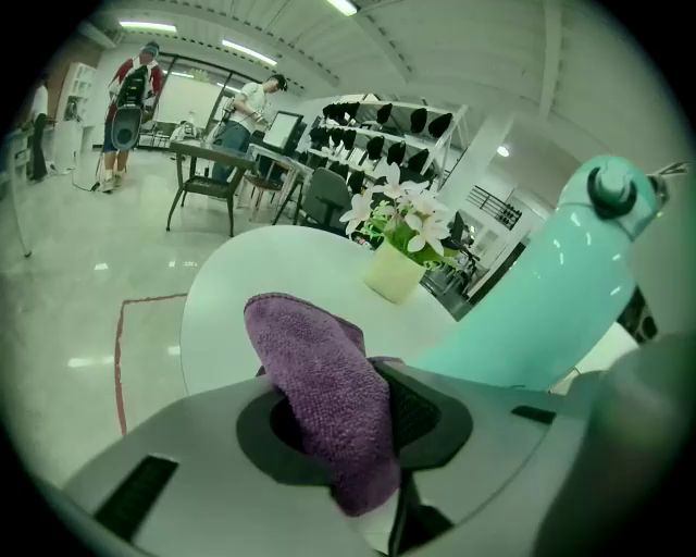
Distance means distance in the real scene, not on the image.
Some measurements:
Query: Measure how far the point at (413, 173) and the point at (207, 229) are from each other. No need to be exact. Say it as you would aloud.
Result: One hundred seventy-five centimetres
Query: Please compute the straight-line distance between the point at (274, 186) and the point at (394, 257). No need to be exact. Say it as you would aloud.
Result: One hundred ninety-eight centimetres
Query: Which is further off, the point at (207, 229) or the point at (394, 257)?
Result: The point at (207, 229)
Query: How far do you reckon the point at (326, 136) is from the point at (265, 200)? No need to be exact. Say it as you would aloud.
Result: One hundred thirty-three centimetres
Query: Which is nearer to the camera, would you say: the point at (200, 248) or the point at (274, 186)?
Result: The point at (200, 248)
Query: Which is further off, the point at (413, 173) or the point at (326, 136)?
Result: The point at (326, 136)
